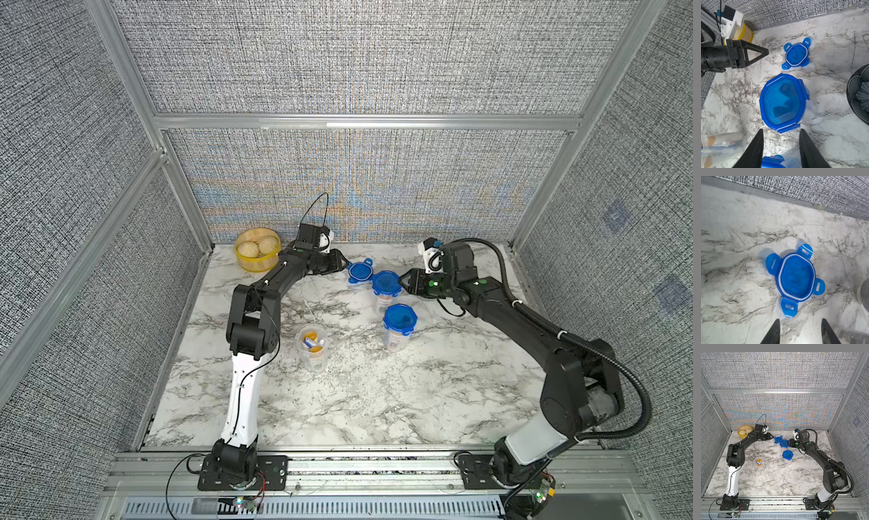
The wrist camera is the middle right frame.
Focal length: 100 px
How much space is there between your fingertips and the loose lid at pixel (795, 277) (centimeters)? roughly 10.0cm
